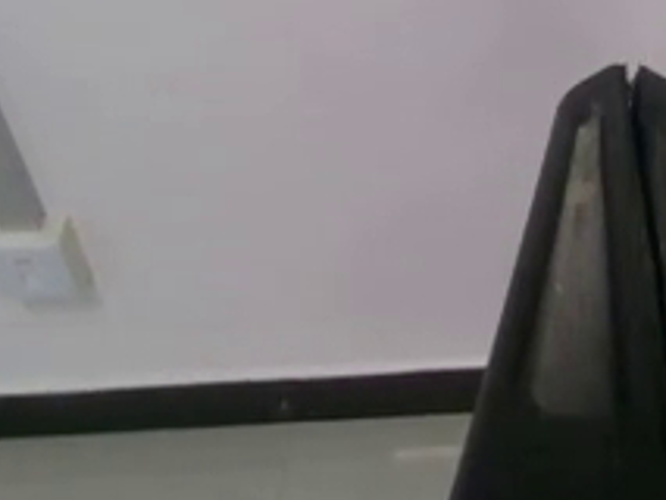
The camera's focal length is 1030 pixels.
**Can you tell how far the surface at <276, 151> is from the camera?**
About 30.0 in.

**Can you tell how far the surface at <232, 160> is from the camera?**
About 30.3 in.

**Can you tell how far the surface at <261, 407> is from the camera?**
About 37.6 in.

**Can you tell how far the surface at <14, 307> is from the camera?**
About 35.1 in.

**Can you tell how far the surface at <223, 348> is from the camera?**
About 36.0 in.

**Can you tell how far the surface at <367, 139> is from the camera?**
About 29.4 in.

